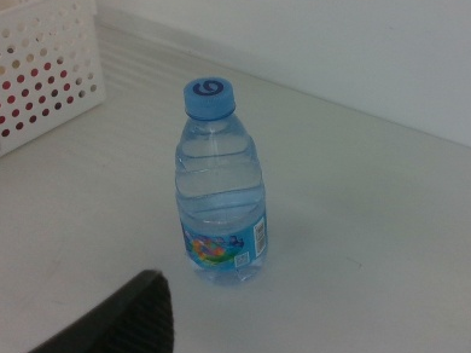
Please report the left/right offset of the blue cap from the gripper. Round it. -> 0.07 m to the left to line up with the blue cap.
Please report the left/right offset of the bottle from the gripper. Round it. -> 0.07 m to the left to line up with the bottle.
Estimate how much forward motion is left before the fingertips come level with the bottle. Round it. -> It's 0.24 m.
